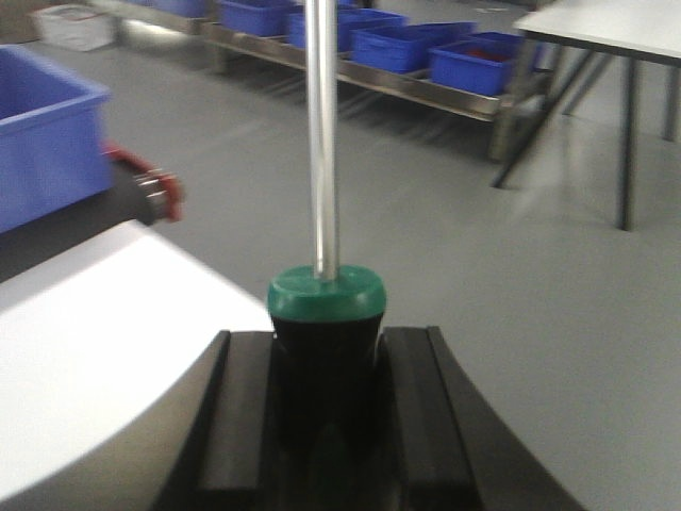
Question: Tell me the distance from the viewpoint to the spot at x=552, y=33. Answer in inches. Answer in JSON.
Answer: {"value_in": 76}

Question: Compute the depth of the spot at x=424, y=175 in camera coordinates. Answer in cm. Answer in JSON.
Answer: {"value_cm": 250}

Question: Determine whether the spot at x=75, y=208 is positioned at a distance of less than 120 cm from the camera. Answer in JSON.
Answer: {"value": true}

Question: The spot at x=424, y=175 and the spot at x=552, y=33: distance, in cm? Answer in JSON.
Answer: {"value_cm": 82}

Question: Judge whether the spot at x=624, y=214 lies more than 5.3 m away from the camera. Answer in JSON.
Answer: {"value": false}

